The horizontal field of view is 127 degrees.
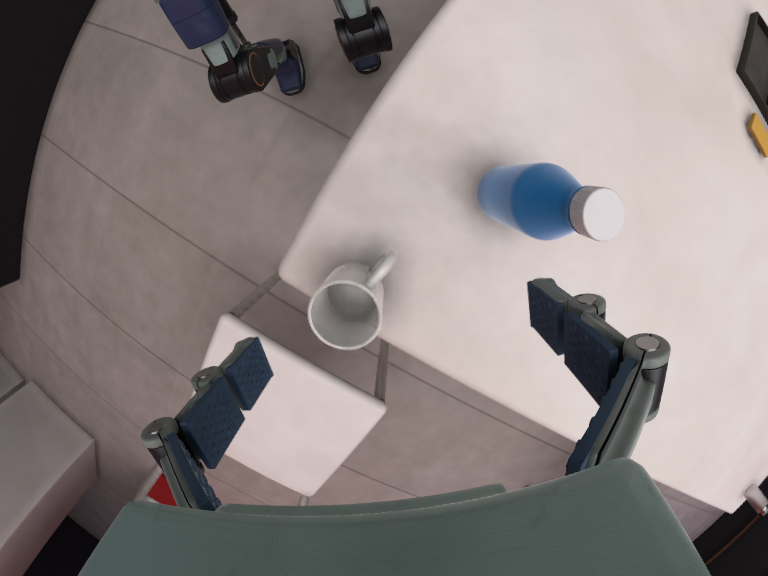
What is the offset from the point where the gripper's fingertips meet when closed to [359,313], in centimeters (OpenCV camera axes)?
(-3.2, 0.7, 22.1)

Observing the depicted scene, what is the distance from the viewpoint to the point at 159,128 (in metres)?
1.008

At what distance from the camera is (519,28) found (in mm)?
285

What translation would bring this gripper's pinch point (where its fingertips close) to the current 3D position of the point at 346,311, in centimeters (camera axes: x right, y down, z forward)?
(-4.7, 0.4, 22.1)

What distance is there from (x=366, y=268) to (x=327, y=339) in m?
0.087

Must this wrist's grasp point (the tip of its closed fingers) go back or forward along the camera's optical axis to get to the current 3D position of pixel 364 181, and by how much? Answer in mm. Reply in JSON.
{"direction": "forward", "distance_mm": 181}

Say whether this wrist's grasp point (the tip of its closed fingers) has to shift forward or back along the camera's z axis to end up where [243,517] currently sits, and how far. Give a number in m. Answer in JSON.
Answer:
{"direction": "back", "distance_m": 0.126}

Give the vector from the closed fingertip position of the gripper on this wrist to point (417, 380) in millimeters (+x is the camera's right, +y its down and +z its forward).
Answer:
(123, 328, 1105)

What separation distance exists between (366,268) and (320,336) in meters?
0.089

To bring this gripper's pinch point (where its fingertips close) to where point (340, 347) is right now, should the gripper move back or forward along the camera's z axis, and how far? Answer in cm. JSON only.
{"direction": "forward", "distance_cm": 15.8}

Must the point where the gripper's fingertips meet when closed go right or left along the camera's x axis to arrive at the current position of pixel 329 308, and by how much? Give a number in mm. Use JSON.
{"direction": "left", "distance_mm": 64}

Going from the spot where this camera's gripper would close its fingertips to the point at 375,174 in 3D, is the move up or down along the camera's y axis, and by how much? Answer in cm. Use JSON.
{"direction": "up", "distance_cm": 14.1}

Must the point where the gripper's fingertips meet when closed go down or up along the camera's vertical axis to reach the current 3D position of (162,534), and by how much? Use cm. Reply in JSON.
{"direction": "down", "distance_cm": 1.9}

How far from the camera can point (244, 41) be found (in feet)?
1.945

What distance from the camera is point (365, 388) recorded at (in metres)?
1.295

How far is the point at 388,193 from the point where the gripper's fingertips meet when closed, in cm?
22.0

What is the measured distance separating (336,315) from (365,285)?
0.277ft

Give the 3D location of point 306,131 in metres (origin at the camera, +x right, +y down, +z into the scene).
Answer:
(-0.249, -0.502, 1.012)

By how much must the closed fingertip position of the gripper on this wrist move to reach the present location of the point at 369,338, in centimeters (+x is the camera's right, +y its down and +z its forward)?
(-1.8, 2.5, 15.4)

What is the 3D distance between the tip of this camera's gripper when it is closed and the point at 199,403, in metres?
0.095
